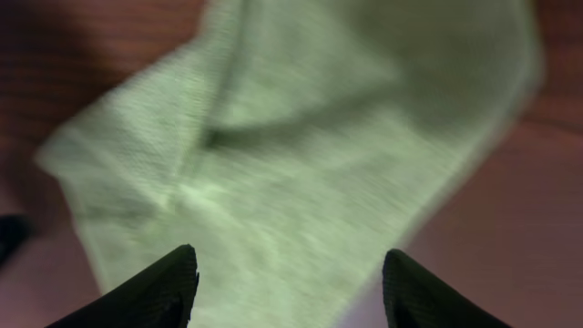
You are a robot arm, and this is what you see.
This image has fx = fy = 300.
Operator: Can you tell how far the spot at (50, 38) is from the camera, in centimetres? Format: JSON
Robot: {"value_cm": 20.0}
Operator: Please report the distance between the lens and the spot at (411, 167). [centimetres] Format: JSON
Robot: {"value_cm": 17.1}
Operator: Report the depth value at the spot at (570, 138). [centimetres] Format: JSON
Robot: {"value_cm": 15.0}
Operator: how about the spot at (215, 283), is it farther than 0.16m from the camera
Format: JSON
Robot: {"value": true}
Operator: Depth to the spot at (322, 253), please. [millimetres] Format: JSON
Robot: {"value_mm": 196}
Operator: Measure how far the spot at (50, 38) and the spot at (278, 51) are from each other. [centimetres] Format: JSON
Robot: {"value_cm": 16.1}
